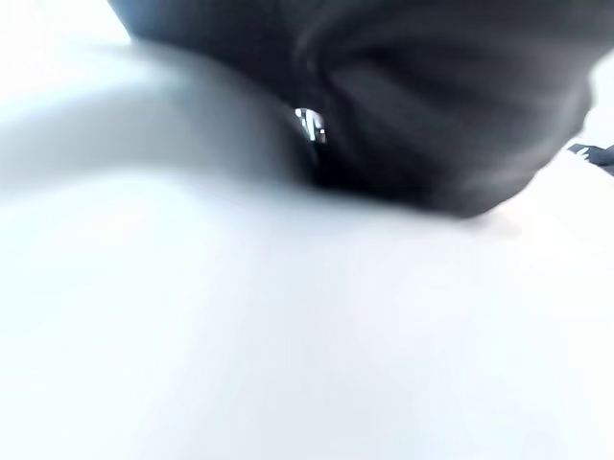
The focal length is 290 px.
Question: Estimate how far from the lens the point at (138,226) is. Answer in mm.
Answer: 65 millimeters

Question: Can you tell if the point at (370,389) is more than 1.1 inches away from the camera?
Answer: yes

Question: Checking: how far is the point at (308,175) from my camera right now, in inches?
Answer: 3.3 inches

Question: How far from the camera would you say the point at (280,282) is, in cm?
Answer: 6.2 centimeters

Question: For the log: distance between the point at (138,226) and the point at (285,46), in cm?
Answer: 5.2 centimeters

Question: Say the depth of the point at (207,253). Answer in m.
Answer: 0.064 meters

